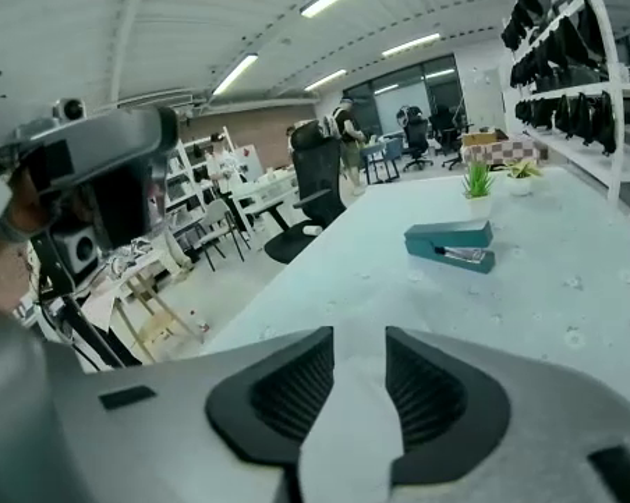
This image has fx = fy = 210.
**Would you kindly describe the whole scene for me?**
A gripper with dark ridged fingers is held over a pale table with a teal stapler and two small potted plants on it. Behind it is a busy workshop or office with desks, black office chairs, shelves and a few people. Long ceiling lights brighten the room, and dark items hang from a white rack on the right.

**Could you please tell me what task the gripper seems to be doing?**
Possibly approaching an item on the table

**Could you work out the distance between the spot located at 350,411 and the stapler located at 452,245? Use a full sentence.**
The distance from the spot located at 350,411 to the stapler located at 452,245 is 23 cm.

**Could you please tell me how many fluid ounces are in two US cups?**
Two US cups hold 16 US fluid ounces.

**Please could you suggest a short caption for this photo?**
Gripper's view of a table in a busy workspace

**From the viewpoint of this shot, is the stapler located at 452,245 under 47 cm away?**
Yes.

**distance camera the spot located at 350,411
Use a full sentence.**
Judging by eye, the spot located at 350,411 is 16 cm from the camera.

